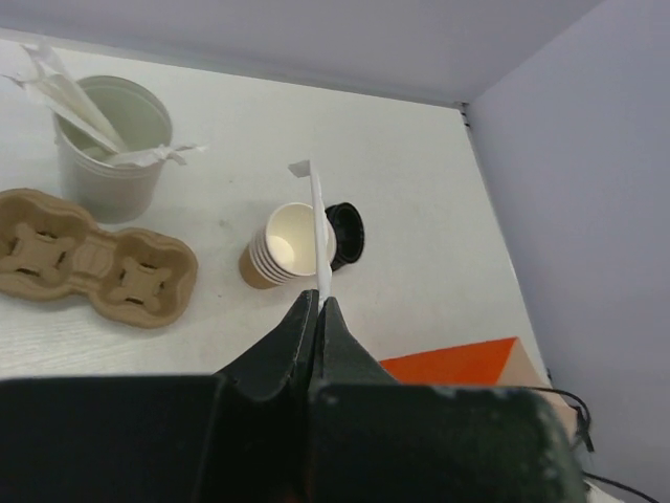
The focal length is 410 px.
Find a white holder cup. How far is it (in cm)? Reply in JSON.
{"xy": [280, 254], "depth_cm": 48.5}
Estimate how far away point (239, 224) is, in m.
0.602
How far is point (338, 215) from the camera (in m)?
0.599
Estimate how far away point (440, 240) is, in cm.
81.1
